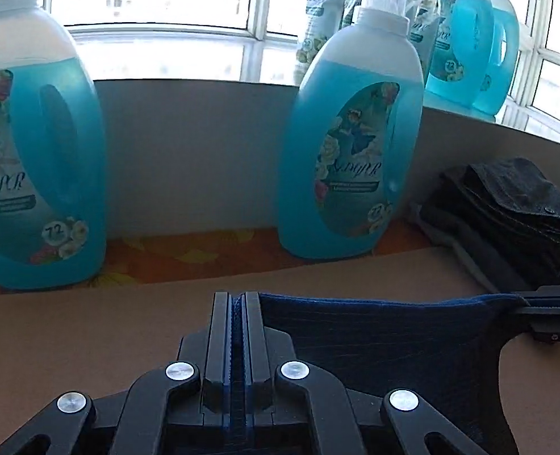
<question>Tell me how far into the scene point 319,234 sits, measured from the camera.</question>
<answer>Approx. 38.5 cm</answer>
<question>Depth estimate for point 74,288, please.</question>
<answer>Approx. 29.3 cm</answer>
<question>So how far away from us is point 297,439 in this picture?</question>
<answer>Approx. 6.8 cm</answer>
